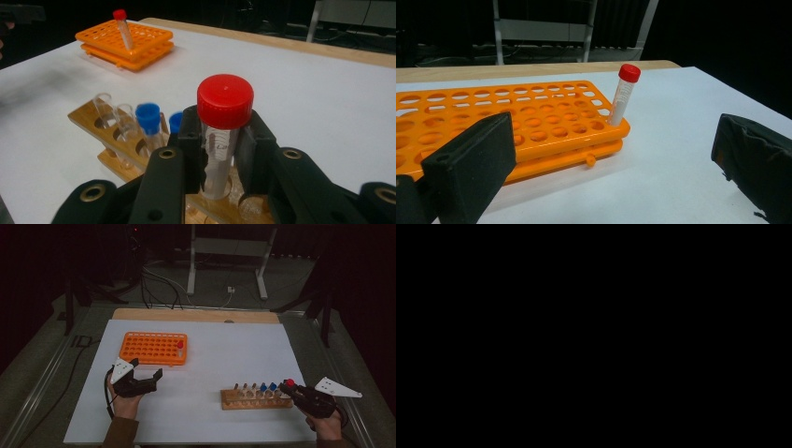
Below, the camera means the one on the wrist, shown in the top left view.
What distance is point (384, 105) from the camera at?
About 0.282 m.
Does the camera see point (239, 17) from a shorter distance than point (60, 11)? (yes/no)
No.
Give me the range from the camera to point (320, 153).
About 0.236 m.
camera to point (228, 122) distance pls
About 0.077 m.
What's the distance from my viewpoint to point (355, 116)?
About 0.272 m.
